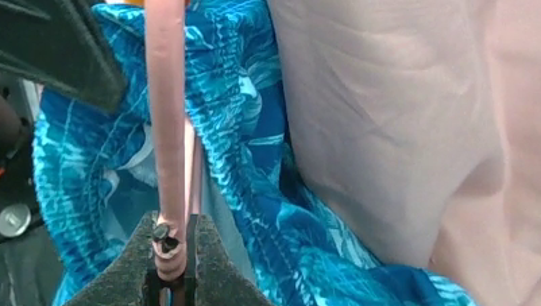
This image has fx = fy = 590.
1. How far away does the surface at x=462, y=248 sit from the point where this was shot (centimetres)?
about 33.0 centimetres
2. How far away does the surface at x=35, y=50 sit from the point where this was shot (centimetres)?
about 18.4 centimetres
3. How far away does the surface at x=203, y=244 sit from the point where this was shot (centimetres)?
about 11.9 centimetres
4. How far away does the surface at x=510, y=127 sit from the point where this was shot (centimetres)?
about 31.7 centimetres
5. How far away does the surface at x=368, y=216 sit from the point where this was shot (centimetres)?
about 27.4 centimetres
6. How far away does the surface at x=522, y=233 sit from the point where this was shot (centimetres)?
about 34.3 centimetres
